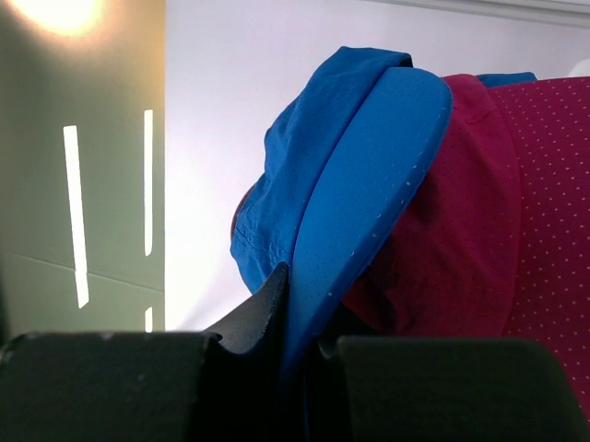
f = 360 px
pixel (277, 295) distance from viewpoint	10.1 centimeters
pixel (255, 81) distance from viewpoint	81.2 centimeters
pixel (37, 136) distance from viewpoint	122.2 centimeters
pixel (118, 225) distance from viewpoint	124.1 centimeters
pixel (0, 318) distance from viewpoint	155.5 centimeters
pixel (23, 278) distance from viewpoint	144.0 centimeters
